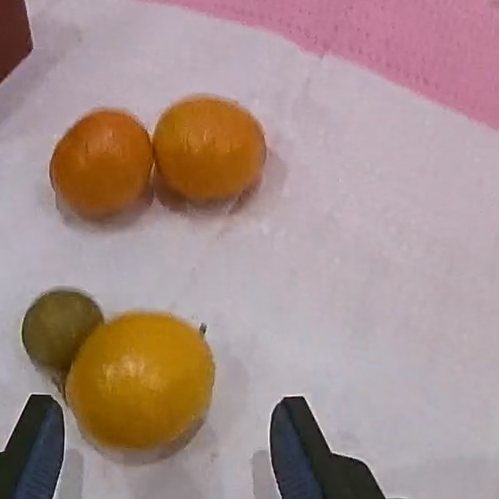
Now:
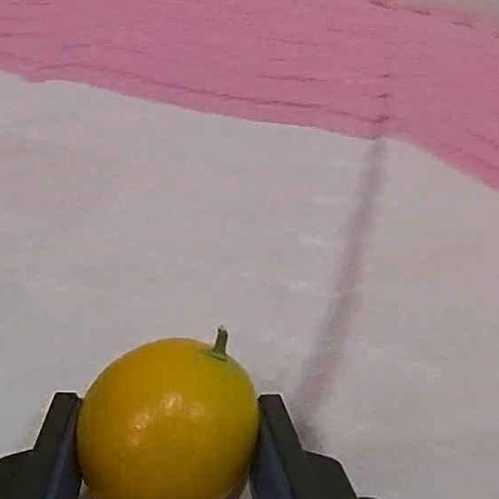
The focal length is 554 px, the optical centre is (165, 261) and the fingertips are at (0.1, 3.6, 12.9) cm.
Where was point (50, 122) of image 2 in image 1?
[339, 95]
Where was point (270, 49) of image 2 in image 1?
[495, 66]
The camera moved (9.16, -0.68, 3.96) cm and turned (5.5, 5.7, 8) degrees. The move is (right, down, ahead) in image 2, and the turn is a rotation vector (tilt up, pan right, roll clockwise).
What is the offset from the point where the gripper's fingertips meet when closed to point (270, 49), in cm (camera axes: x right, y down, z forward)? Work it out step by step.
In image 1: (495, 66)
Lens distortion: too large to triangulate
Depth by eye ≈ 23.7 cm
Right of the camera ≈ 4.8 cm
Down from the camera ≈ -9.7 cm
Offset = (right, down, depth) - fingertips = (4.8, -9.7, 23.7) - (0.1, 3.6, 12.9) = (4.7, -13.3, 10.8) cm
Would the fingertips close on that exact spot? no
